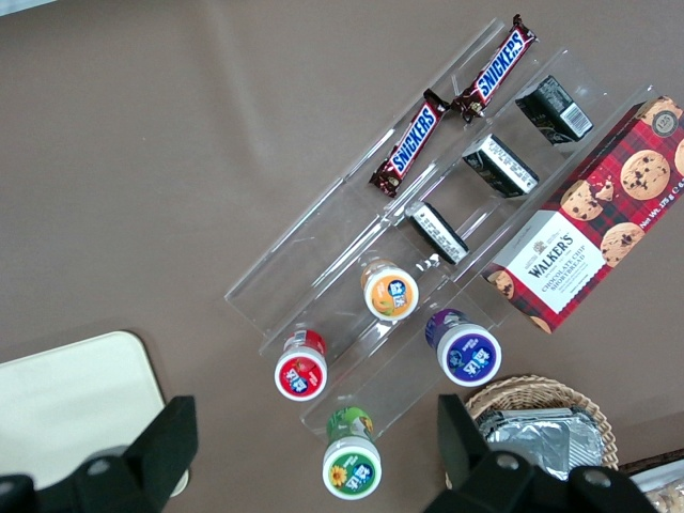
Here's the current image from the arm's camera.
Operator: Would the spot at pixel 82,280 be more than 32cm from the camera in this shot? True or false?
Robot: True
Operator: Say how far the spot at pixel 381,66 is from the spot at pixel 597,236. (in cm) Leave out the unit.
Robot: 33.8
Operator: Could you estimate how far the spot at pixel 381,66 is from the camera? (in cm) Leave out the unit.
Robot: 56.0
Operator: Which object has the greater depth, the spot at pixel 350,60 or the spot at pixel 597,236?
Robot: spot at pixel 350,60
Operator: What is the depth value of the spot at pixel 415,239? (in cm) Leave out the unit.
Robot: 57.3
Operator: The spot at pixel 356,76 — depth? (in cm) Leave out the unit.
Robot: 56.0
